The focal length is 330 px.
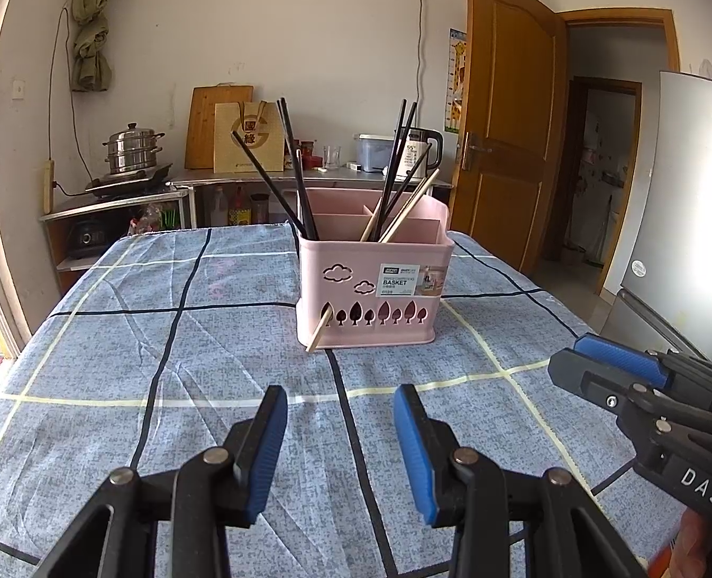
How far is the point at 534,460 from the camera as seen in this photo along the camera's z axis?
0.667 feet

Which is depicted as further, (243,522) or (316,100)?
(316,100)

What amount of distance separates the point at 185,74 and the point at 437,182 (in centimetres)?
134.9

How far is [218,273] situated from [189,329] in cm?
13.8

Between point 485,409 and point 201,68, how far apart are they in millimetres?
1774

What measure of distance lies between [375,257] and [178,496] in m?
0.249

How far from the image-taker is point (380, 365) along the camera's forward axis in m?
0.297

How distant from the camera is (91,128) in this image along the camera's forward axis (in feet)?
3.659

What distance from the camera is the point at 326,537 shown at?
0.149 meters

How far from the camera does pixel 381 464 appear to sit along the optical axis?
20.2 centimetres

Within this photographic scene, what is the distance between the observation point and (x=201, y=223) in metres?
1.337

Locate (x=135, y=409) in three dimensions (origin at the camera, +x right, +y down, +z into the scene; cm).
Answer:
(-17.9, 9.5, 20.7)

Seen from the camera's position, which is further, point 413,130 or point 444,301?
point 413,130

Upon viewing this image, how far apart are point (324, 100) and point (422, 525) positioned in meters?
1.724

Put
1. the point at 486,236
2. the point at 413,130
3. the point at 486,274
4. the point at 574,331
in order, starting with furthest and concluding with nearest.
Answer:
the point at 486,236
the point at 413,130
the point at 486,274
the point at 574,331

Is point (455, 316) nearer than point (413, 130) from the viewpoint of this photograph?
Yes

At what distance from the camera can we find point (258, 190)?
4.883ft

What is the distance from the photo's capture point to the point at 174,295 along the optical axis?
36.8cm

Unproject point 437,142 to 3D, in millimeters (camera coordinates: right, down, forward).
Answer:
(358, -641, 1292)

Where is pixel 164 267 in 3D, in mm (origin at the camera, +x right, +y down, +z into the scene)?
(-290, -36, 436)

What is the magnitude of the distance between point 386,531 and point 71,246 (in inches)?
63.99

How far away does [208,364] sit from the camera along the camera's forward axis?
10.44 inches

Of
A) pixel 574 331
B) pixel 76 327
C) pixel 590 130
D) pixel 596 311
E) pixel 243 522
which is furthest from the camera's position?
pixel 590 130
